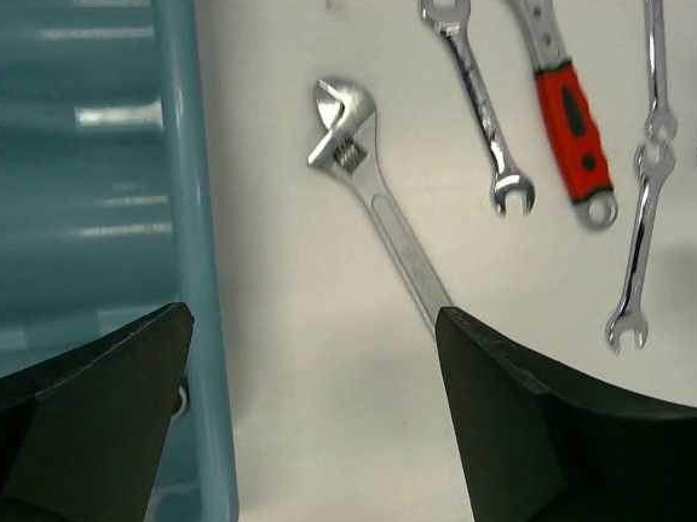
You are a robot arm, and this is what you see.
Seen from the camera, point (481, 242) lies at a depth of 14.4in.
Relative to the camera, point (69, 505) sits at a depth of 3.2in.
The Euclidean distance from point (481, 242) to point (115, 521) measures 12.4in.
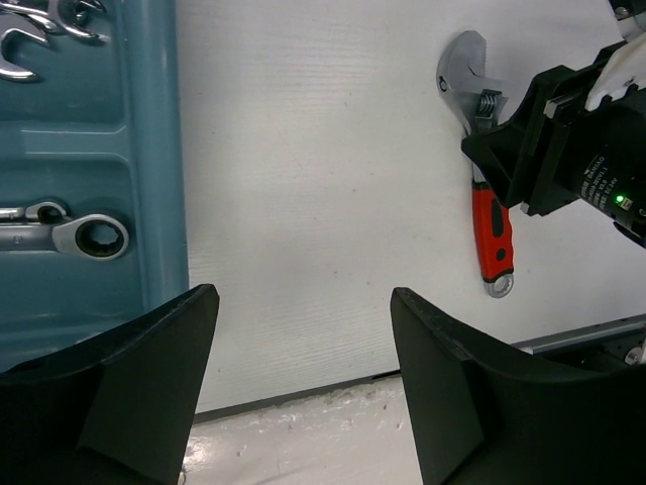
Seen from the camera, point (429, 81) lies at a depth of 12.2in.
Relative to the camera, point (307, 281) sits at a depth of 13.3in.
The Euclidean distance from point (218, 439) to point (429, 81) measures 14.2in.
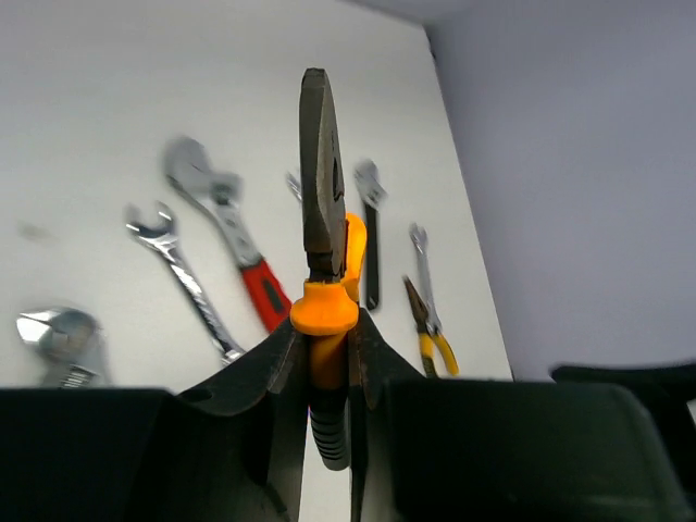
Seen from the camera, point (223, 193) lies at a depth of 15.2in.
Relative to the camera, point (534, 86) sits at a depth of 26.1in.
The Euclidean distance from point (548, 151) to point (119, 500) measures 29.6in.
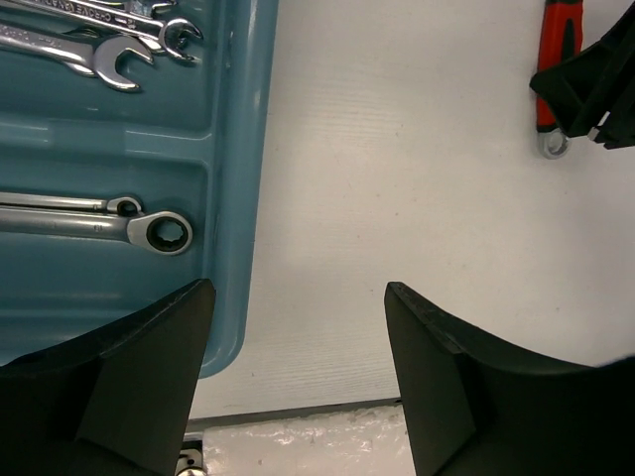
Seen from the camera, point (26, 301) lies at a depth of 10.4in.
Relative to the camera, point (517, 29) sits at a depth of 12.5in.
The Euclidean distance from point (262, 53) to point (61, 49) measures 5.4in.
